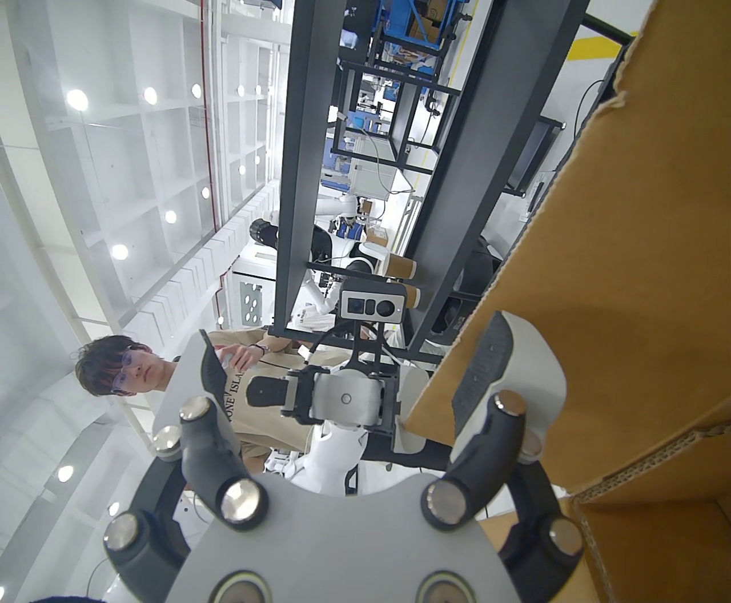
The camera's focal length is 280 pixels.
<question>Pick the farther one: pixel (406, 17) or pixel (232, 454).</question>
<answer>Pixel (406, 17).</answer>
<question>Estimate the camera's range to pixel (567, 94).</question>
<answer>42.6 inches.</answer>
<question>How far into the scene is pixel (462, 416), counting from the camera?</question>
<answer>3.3 inches.</answer>
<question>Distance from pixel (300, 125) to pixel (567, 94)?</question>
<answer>53.1 inches.</answer>
